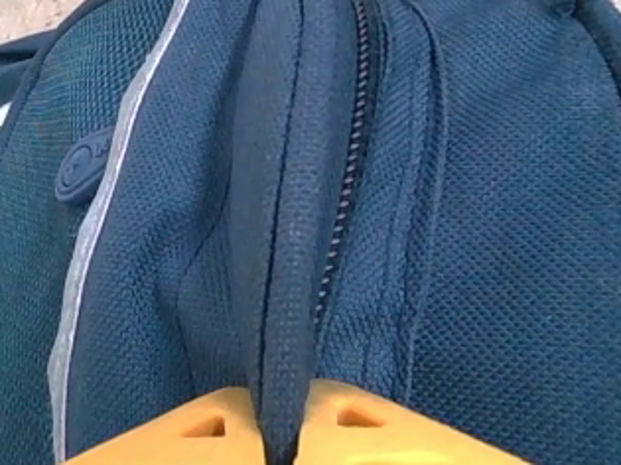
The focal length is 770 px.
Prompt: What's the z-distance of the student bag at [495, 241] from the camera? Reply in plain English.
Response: Along the camera's viewing axis, the student bag at [495, 241] is 10.3cm out.

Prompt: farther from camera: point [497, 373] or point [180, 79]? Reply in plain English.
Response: From the camera's viewpoint, the farther of point [497, 373] and point [180, 79] is point [180, 79].

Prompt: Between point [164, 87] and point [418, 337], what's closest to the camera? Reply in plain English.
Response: Point [164, 87] and point [418, 337] differ in depth, and the closer of them is point [418, 337].

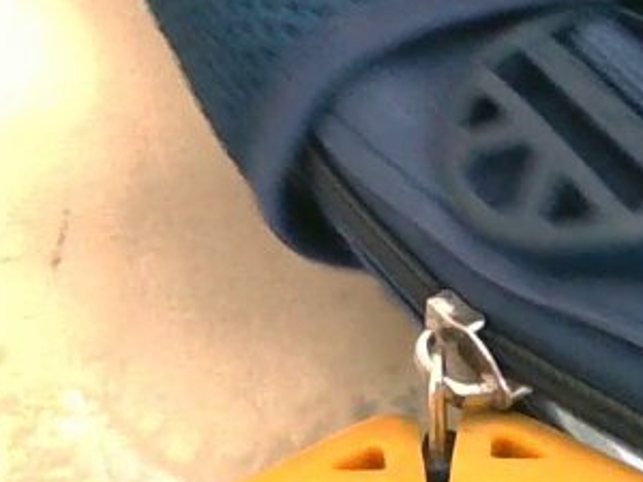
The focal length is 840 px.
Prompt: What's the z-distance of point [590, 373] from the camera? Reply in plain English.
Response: Along the camera's viewing axis, point [590, 373] is 8.2cm out.

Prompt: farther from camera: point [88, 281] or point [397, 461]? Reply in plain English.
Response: From the camera's viewpoint, the farther of point [88, 281] and point [397, 461] is point [88, 281].

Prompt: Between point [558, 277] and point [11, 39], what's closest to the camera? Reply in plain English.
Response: Point [558, 277] and point [11, 39] differ in depth, and the closer of them is point [558, 277].

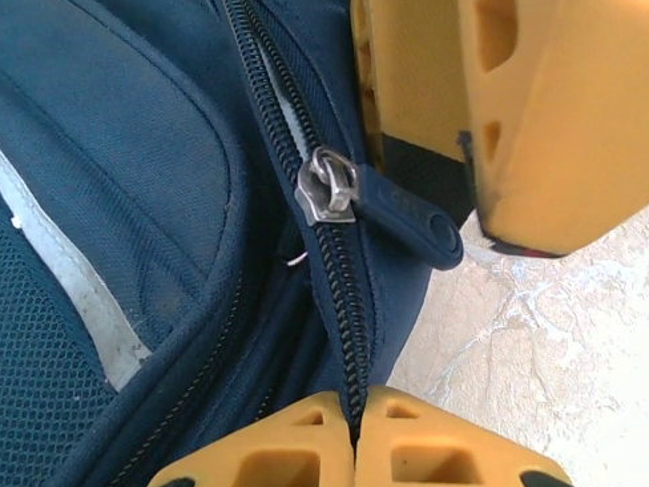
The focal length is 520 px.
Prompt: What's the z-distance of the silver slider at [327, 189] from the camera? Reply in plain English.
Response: Along the camera's viewing axis, the silver slider at [327, 189] is 9.2cm out.

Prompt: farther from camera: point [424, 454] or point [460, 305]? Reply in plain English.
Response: From the camera's viewpoint, the farther of point [424, 454] and point [460, 305] is point [460, 305].

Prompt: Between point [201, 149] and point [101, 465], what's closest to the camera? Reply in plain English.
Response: Point [201, 149] and point [101, 465] differ in depth, and the closer of them is point [101, 465].

